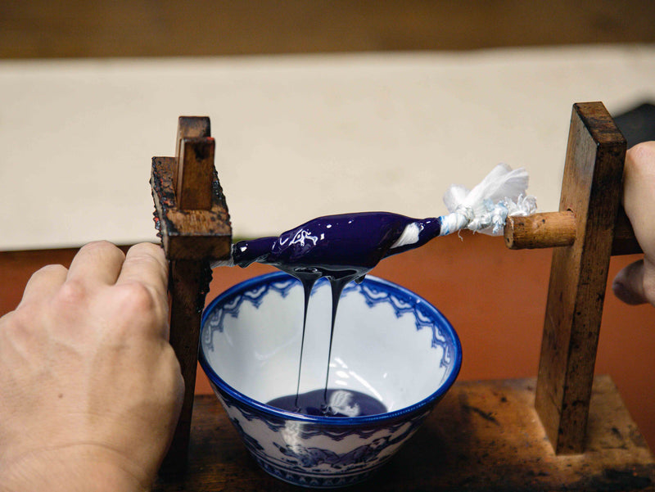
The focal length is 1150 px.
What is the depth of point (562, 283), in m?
0.537
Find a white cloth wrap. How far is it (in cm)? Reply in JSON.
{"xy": [488, 202], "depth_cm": 52.7}
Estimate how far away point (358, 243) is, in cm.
49.6
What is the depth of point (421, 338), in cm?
56.1
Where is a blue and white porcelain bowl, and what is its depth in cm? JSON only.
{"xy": [359, 361], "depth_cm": 59.3}
